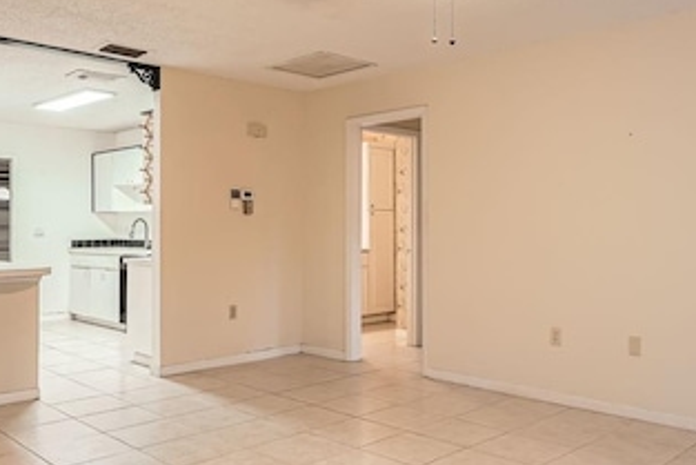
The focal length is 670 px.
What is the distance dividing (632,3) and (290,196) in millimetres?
3232

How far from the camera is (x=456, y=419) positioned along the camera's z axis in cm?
391

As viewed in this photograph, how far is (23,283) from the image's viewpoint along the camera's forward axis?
4256mm

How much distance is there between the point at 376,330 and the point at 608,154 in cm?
386

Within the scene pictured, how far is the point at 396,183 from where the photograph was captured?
25.7 ft

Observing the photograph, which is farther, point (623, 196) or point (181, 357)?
point (181, 357)

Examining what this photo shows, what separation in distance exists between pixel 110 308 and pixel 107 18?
427cm

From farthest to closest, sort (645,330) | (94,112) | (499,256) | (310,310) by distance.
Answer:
(94,112) → (310,310) → (499,256) → (645,330)

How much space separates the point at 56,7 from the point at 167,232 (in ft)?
6.07

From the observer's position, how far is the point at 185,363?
516 cm

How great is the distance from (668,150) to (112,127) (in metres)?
6.44

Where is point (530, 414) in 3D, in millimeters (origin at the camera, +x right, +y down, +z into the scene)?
(1098, 1101, 4001)

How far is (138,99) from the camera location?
6.39 metres

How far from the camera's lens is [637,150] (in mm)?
3918

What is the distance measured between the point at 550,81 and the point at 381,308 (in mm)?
3964

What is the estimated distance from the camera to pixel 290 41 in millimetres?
4384

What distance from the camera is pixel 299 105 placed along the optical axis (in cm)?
603

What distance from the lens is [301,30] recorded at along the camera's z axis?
4.14 metres

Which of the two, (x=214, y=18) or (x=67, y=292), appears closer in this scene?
(x=214, y=18)

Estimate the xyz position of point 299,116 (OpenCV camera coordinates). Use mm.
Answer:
(-443, -1040, 6032)

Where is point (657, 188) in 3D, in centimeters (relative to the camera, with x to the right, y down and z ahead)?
(177, -25, 384)

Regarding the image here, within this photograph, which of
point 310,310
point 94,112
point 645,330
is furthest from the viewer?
point 94,112
